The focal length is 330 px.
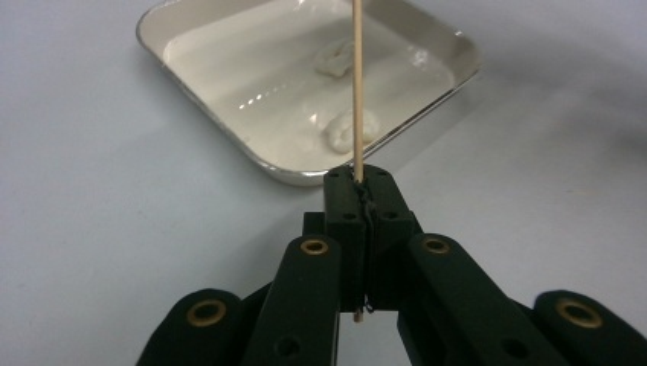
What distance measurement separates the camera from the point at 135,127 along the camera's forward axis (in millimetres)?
159

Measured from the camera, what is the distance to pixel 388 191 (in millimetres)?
89

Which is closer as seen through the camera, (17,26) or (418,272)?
(418,272)

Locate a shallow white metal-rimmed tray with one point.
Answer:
(220, 109)

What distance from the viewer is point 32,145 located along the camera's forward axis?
0.15 metres

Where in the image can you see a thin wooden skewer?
[357,84]

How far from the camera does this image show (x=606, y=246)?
0.478 ft

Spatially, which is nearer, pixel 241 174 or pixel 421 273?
pixel 421 273

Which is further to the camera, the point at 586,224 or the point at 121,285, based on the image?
the point at 586,224

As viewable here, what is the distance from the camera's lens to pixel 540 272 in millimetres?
136

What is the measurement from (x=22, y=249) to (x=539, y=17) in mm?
347

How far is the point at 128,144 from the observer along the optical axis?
0.504 feet

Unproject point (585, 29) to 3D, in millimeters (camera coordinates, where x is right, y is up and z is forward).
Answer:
(201, 117, 250)

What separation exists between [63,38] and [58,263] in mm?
145

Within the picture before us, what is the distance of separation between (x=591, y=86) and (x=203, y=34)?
0.25 meters

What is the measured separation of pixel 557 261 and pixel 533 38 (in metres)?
0.18

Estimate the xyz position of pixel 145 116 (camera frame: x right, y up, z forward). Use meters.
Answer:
(-0.088, 0.033, 0.164)

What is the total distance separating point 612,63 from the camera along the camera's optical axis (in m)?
0.23

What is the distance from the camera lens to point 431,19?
0.660ft
